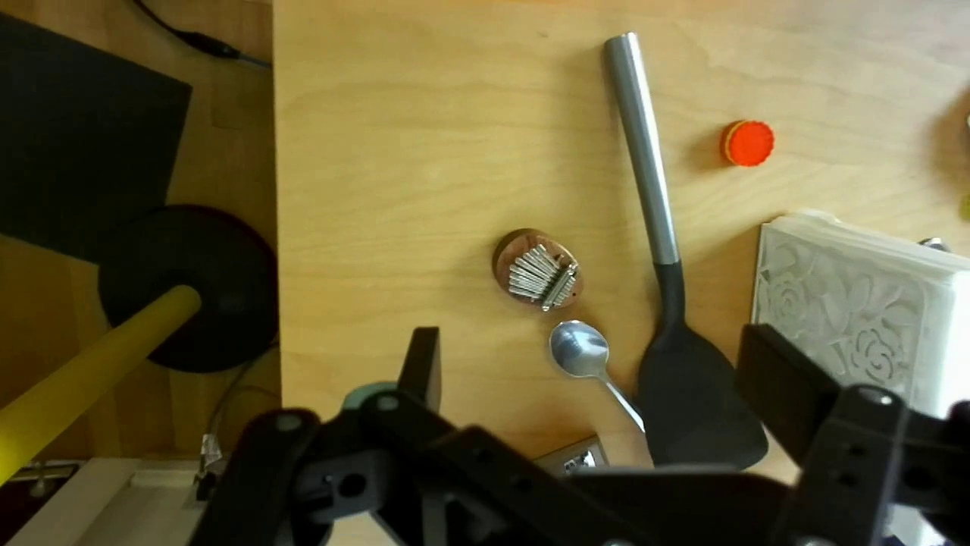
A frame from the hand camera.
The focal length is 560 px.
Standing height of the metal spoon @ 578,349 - 2.1 cm
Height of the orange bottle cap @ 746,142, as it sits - 1.8 cm
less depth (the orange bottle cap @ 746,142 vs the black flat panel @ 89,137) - the orange bottle cap
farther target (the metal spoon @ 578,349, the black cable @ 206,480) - the black cable
